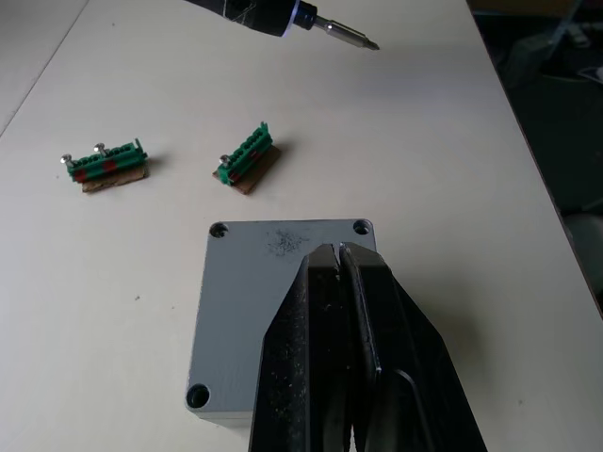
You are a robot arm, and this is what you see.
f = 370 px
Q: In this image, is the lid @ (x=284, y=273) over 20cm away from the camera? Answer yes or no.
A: No
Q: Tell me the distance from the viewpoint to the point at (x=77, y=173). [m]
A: The depth is 0.240m.
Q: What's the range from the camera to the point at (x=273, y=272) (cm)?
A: 15.1cm from the camera.
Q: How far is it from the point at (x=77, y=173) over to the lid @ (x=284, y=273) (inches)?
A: About 6.9in apart.
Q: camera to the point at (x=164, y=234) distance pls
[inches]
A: The camera is 9.1in from the point at (x=164, y=234).
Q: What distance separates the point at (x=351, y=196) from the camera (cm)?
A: I'd say 24.3cm.
